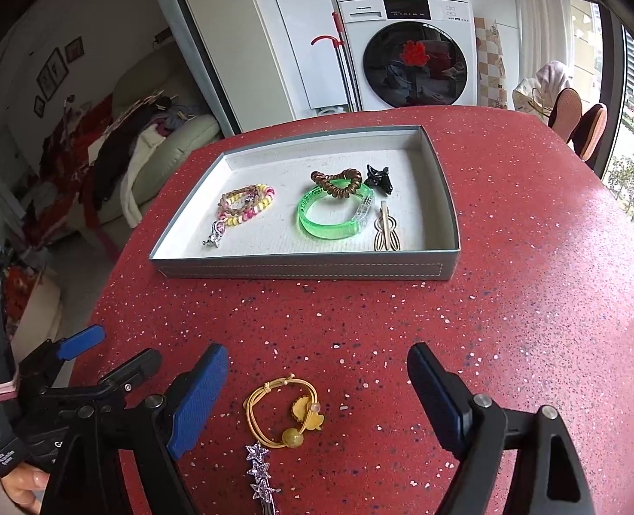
What distance separates the spot at [471, 144] from the spot at [515, 265], in cm?
21.3 cm
What is the distance between the camera and the spot at [358, 453], in cm?
12.7 cm
How far is the spot at [471, 144] from where the picture was taken, in cm?
30.2 cm
How much distance separates the camera from the spot at [515, 265], in cm?
17.8 cm
